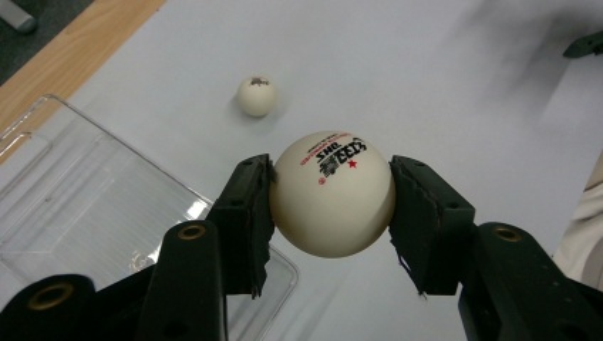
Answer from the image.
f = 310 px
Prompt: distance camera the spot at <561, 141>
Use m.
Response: about 0.321 m

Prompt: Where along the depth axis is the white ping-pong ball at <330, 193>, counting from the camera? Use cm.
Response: about 7.4 cm

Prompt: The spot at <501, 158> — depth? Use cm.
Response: about 31.5 cm

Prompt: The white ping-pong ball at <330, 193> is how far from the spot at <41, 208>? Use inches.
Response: about 13.5 in

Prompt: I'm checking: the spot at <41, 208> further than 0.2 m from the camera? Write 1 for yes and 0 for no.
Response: 1

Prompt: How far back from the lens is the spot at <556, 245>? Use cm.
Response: about 29.2 cm

